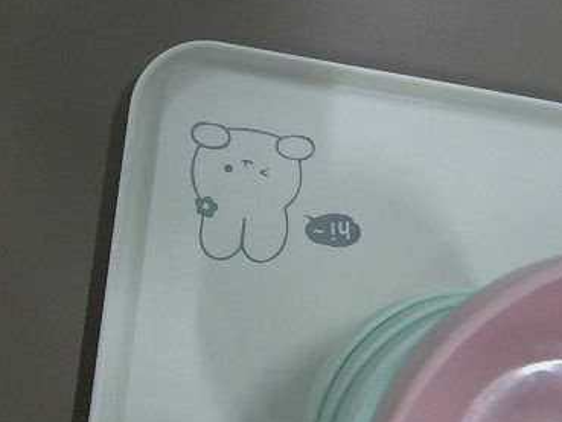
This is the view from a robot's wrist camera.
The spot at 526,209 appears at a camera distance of 36.9 centimeters.
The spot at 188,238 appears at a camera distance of 32.5 centimeters.
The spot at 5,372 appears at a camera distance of 30.8 centimeters.
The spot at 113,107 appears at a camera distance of 31.7 centimeters.
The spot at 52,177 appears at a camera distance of 31.1 centimeters.
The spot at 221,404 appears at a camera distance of 33.0 centimeters.
